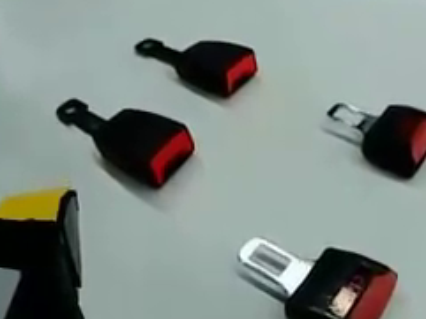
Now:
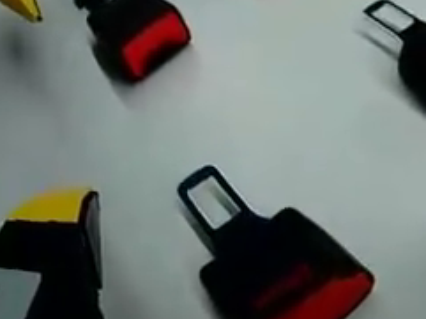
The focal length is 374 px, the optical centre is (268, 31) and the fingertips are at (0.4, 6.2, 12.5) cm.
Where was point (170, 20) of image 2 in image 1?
[182, 135]
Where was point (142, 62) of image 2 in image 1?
[162, 172]
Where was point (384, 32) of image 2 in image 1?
[345, 127]
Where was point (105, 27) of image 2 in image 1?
[115, 143]
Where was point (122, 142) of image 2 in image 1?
[164, 237]
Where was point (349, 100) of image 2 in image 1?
[331, 181]
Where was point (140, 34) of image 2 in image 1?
[161, 149]
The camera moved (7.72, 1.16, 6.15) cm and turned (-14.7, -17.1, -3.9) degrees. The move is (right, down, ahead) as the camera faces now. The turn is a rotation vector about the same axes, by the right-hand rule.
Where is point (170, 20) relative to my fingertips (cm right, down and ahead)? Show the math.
Same point in image 1: (182, 135)
Lens distortion: small
Corrected for the turn = (182, 135) rotated by (14.7, 17.1, 3.9) degrees = (293, 33)
Parallax in x = 293 - 170 = 123 px
Pixels from centre = 293 - 268 = 25 px
Depth = (focal length * move right - pixels from centre * move ahead) / parallax = (374 * 7.72 - 25 * 6.15) / 123 = (2887.28 - 153.75) / 123 = 2733.53 / 123 = 22.2 cm
Right of the camera ≈ -6.0 cm
Down from the camera ≈ -0.7 cm
Offset = (right, down, depth) - fingertips = (-6.0, -0.7, 22.2) - (0.4, 6.2, 12.5) = (-6.4, -6.9, 9.7) cm
Is that point where the fingertips would close? no
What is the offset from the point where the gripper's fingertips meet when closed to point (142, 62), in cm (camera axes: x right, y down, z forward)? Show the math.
Same point in image 1: (162, 172)
Lens distortion: noticeable, but triangulation still works here
Corrected for the turn = (162, 172) rotated by (14.7, 17.1, 3.9) degrees = (274, 63)
Parallax in x = 274 - 142 = 132 px
Pixels from centre = 274 - 268 = 6 px
Depth = (focal length * move right - pixels from centre * move ahead) / parallax = (374 * 7.72 - 6 * 6.15) / 132 = (2887.28 - 36.9) / 132 = 2850.38 / 132 = 21.6 cm
Right of the camera ≈ -7.6 cm
Down from the camera ≈ 1.9 cm
Offset = (right, down, depth) - fingertips = (-7.6, 1.9, 21.6) - (0.4, 6.2, 12.5) = (-8.0, -4.3, 9.1) cm
Is that point where the fingertips would close? no
